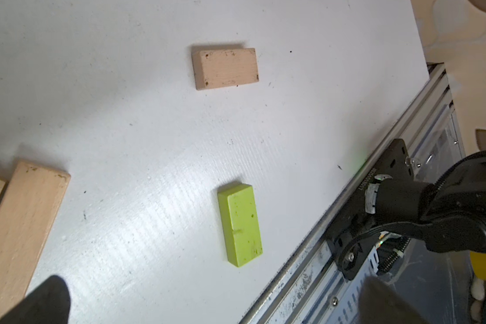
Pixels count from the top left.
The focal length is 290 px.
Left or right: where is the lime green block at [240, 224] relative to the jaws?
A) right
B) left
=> A
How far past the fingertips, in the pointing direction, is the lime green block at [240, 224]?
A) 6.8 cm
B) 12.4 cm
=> B
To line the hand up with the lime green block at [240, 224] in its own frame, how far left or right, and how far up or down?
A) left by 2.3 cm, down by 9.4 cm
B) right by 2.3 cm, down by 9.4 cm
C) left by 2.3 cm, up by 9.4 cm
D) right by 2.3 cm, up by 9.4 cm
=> B
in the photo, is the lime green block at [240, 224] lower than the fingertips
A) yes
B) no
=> B
